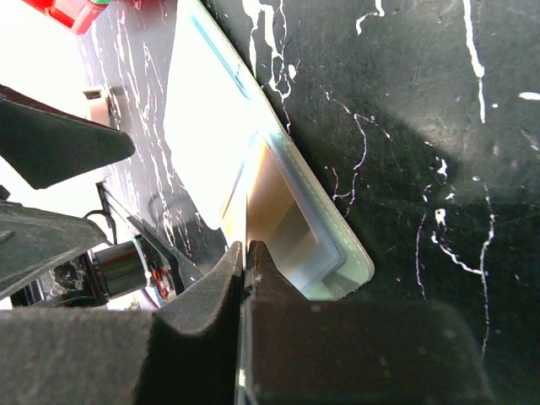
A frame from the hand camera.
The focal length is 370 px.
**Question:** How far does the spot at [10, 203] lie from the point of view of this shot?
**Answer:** 5.9 in

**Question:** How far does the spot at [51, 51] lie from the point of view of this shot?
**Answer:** 23.2 in

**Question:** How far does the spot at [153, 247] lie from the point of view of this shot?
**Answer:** 17.0 in

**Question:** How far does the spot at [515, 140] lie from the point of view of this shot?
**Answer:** 3.1 in

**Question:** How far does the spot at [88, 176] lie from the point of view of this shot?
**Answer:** 27.3 in

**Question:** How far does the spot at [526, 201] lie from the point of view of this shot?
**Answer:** 3.1 in

